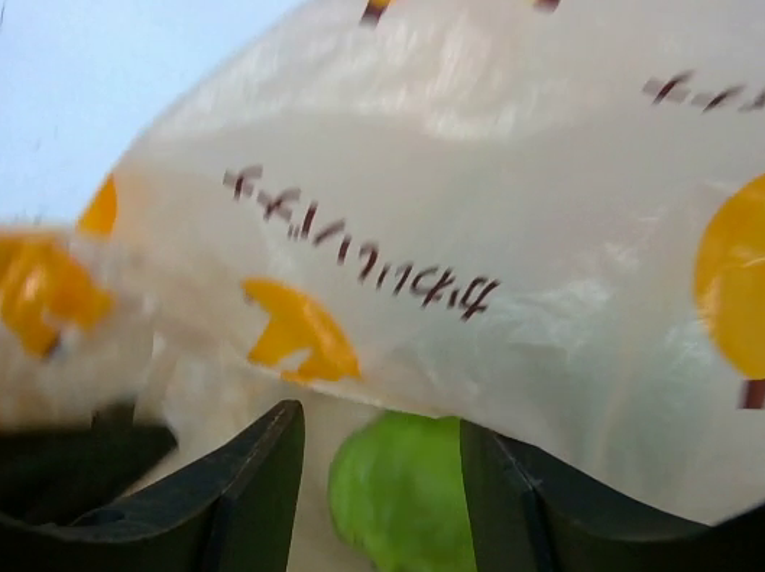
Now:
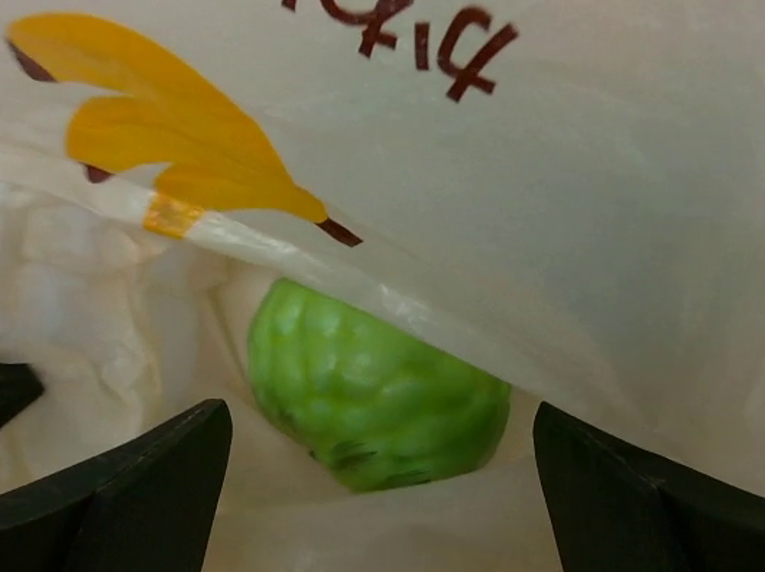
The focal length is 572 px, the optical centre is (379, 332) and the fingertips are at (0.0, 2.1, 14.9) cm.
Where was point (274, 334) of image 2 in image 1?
[352, 479]
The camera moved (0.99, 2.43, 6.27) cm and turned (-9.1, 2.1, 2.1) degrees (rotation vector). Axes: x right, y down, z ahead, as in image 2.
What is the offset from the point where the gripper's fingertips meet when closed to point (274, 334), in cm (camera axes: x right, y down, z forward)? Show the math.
In image 1: (352, 479)
Lens distortion: small
Corrected for the turn = (352, 479) rotated by (9.1, -2.1, -2.1) degrees = (336, 387)
Shift in x = 336 − 274 = 62 px
Pixels from centre = 336 − 379 = -43 px
Depth = (focal length × move right − pixels from centre × move ahead) / shift = (572 × 0.99 − (-43) × 6.27) / 62 = (566.28 − (-269.61)) / 62 = 835.89 / 62 = 13.5 cm
Right of the camera = (x − centre x) × depth / focal length = (274 − 379) × 13.5 / 572 = -2.5 cm
Down from the camera = (y − centre y) × depth / focal length = (334 − 332) × 13.5 / 572 = 0.0 cm
Offset = (right, down, depth) − fingertips = (-2.5, 0.0, 13.5) − (0.0, 2.1, 14.9) = (-2.5, -2.1, -1.4) cm
If I closed now, would that point be between the fingertips? no
